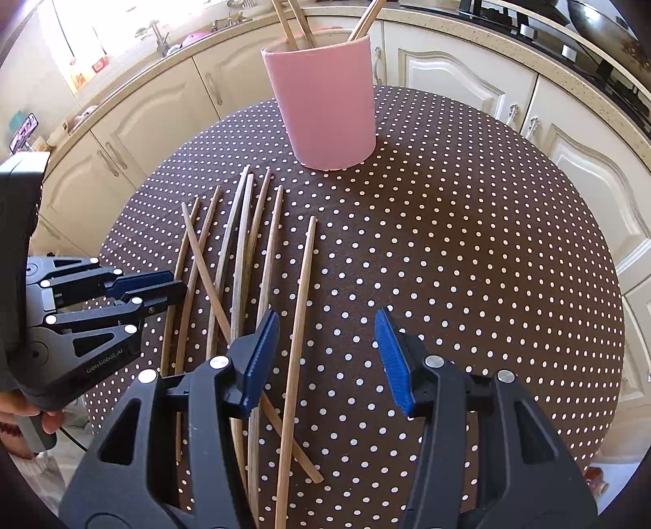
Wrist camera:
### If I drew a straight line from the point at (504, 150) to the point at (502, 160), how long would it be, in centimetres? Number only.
2.0

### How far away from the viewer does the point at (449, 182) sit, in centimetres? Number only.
18.2

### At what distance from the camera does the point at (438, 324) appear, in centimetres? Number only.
13.4

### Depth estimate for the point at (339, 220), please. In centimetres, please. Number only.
17.7

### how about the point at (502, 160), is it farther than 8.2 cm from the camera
Yes.

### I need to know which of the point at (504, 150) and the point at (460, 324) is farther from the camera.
point at (504, 150)

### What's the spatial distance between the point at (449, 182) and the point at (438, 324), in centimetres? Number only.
11.5

